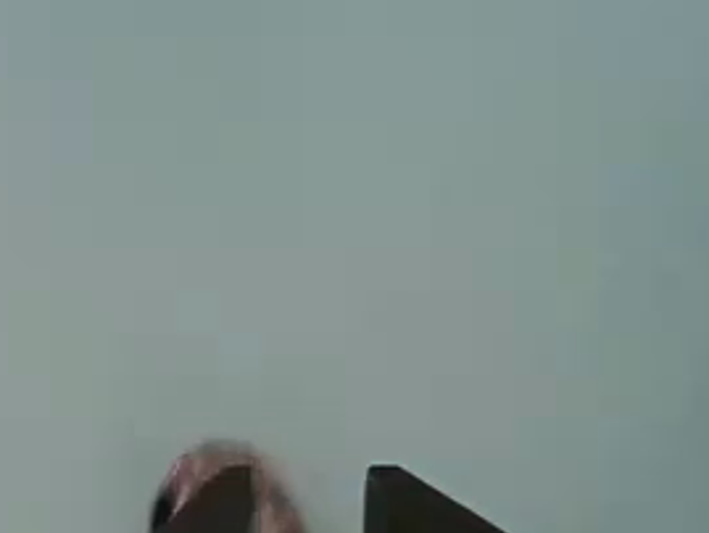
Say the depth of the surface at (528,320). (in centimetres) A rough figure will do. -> Roughly 23 cm.
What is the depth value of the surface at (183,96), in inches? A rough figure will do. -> Roughly 10 in.
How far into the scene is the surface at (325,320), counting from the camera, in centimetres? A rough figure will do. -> Roughly 23 cm.
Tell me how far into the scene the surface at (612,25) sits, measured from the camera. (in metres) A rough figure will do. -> Roughly 0.28 m.
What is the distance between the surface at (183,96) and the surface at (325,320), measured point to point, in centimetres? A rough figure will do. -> Roughly 8 cm.
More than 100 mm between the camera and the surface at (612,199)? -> Yes.
